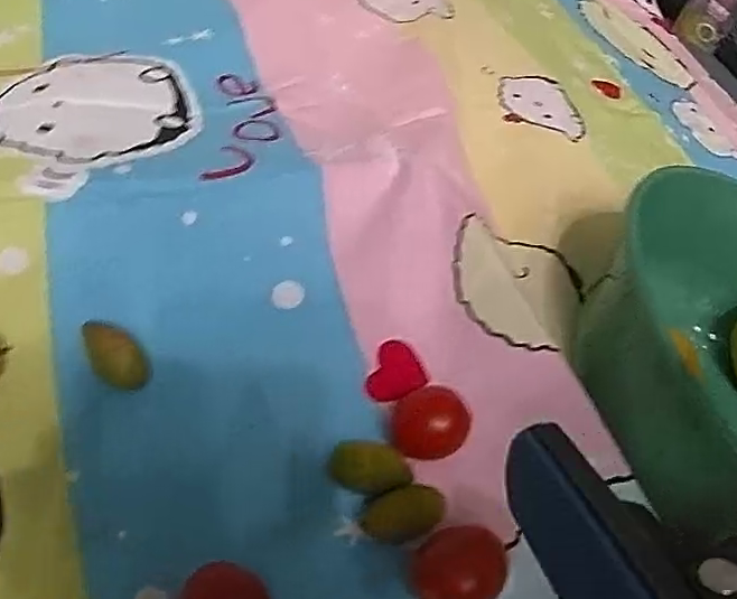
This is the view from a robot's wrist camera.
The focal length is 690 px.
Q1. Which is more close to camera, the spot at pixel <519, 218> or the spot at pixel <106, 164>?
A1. The spot at pixel <106, 164> sits closer.

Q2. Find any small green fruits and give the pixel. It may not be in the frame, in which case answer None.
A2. <118, 354>

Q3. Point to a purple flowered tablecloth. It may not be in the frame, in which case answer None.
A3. None

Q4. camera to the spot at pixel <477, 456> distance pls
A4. Depth: 25.5 centimeters.

